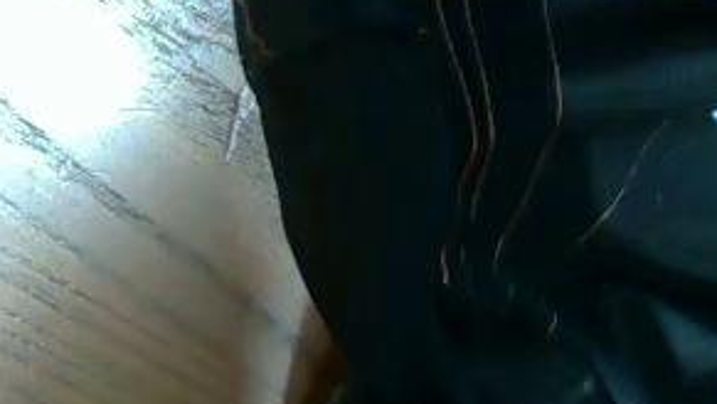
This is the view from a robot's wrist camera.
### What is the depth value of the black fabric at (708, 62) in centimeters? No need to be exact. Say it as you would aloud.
fourteen centimetres

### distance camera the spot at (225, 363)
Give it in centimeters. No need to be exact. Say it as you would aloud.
eighteen centimetres

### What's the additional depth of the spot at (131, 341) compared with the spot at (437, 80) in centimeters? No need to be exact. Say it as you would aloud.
four centimetres

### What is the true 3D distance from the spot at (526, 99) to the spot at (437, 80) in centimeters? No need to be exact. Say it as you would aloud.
two centimetres

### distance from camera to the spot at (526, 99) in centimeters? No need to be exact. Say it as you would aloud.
fifteen centimetres

